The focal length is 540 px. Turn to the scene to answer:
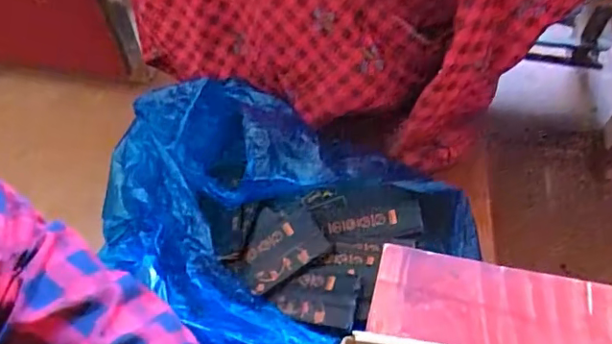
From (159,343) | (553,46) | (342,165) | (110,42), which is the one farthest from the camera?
(553,46)

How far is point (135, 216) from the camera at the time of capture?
0.56m

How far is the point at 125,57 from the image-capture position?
4.306ft

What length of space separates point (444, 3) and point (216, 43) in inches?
11.08

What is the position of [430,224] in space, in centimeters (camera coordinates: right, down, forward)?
(13.3, 5.6, 57.5)

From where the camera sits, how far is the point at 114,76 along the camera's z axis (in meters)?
1.37

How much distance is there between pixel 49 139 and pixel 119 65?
34.1cm

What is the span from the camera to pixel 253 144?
0.49 metres

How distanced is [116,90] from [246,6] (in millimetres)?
868

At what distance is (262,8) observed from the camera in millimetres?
632

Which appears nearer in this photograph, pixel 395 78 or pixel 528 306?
pixel 528 306

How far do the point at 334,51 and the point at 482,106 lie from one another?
202mm

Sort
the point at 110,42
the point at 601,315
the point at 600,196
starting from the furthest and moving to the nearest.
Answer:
the point at 110,42 > the point at 600,196 > the point at 601,315

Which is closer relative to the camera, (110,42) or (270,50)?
(270,50)

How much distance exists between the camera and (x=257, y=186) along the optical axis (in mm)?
506

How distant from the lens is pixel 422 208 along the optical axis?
57.2 cm

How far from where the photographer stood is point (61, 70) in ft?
4.54

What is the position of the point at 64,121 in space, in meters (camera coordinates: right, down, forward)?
(-0.659, -0.138, 1.470)

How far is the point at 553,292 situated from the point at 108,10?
113.1 centimetres

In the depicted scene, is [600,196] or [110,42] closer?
[600,196]

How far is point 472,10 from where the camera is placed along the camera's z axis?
20.08 inches

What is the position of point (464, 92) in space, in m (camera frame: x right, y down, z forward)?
(0.172, -0.086, 0.582)

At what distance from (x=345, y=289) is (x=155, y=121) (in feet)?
0.86
